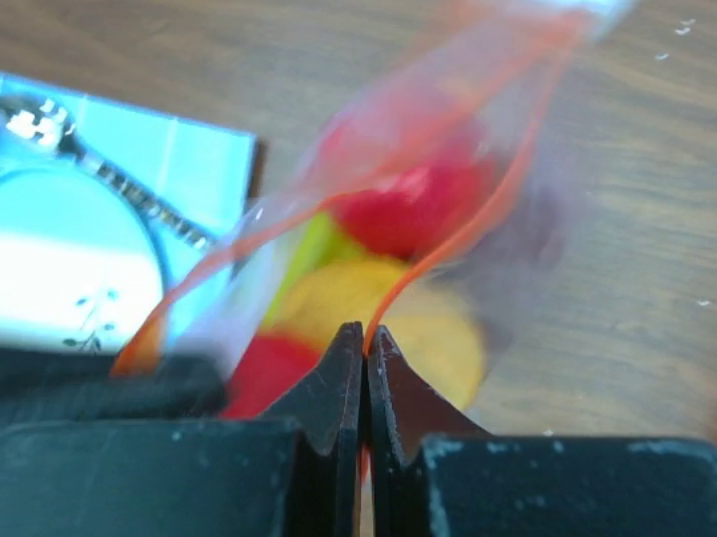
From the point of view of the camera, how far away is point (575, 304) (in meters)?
0.36

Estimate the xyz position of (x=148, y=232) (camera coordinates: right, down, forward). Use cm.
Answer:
(-16.8, -2.9, 42.1)

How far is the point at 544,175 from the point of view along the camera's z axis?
1.184ft

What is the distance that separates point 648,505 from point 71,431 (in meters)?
0.04

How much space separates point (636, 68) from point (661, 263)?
13.2cm

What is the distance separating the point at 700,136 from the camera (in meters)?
0.34

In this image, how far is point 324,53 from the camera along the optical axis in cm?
38.6

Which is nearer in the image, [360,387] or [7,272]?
[360,387]

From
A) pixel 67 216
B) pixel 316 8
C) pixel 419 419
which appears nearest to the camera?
pixel 419 419

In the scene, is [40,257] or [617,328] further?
[40,257]

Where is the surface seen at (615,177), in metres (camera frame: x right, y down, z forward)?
(0.175, -0.062, 0.352)

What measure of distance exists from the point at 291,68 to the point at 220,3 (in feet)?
0.25

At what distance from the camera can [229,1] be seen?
0.40 meters

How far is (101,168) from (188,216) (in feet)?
0.27

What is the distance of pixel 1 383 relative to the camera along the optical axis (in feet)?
0.33

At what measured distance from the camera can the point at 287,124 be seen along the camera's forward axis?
396mm

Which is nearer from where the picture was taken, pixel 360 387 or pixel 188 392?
pixel 360 387

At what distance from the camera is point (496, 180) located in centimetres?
36.6

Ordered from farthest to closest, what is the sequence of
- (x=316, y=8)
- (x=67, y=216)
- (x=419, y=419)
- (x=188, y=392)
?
(x=67, y=216)
(x=316, y=8)
(x=188, y=392)
(x=419, y=419)

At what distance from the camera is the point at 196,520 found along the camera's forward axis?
1.19 inches

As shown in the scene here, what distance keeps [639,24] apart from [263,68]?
0.26 m

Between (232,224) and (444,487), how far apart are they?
0.39 m

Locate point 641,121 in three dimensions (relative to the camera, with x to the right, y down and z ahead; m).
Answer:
(0.190, -0.098, 0.345)
